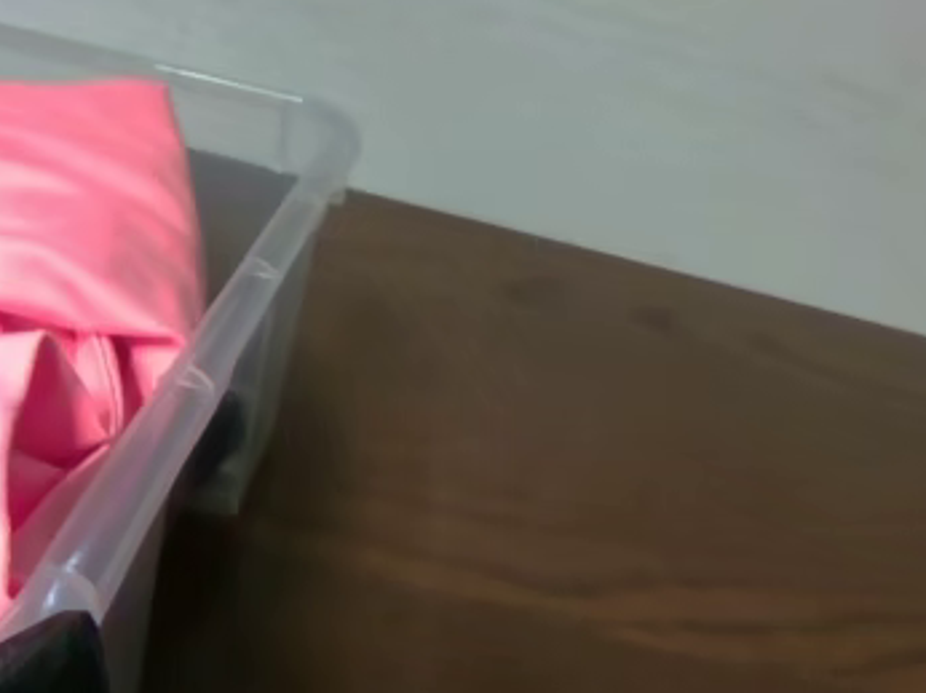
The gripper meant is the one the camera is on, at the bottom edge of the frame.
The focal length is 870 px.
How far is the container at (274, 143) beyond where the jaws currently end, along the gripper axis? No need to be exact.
26 centimetres in the pointing direction.
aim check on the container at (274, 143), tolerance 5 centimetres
nope
